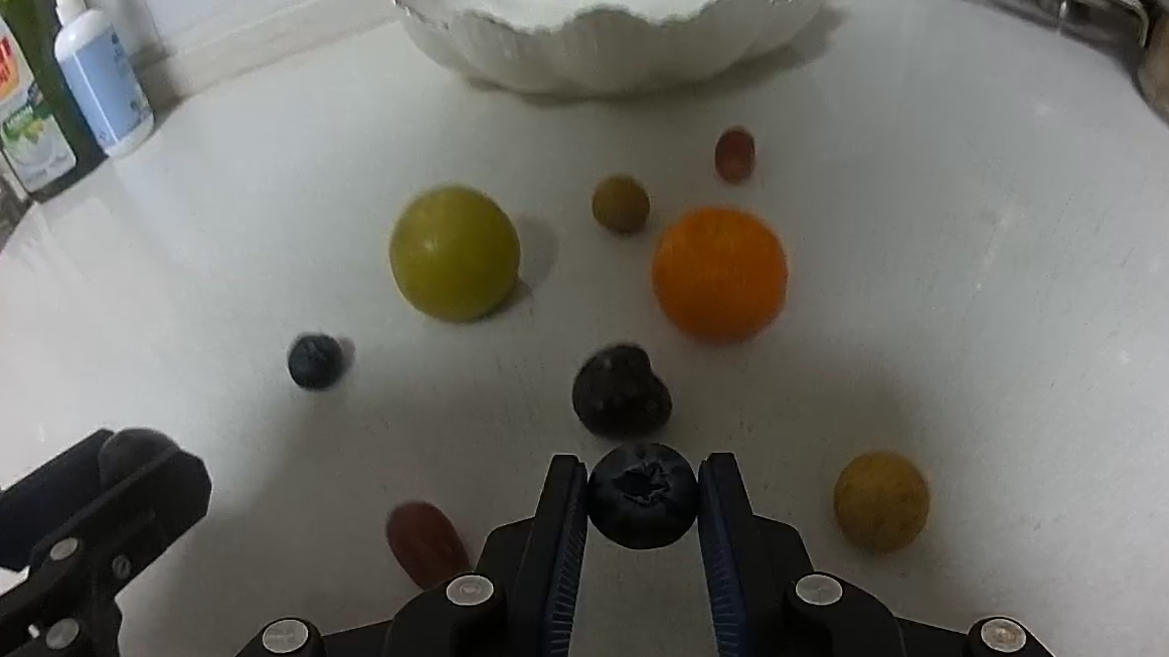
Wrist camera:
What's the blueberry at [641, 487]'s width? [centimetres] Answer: about 2.1 cm
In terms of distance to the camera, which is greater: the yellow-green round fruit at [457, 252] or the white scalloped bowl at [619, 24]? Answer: the white scalloped bowl
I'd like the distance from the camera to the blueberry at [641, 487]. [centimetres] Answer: about 11.2 cm
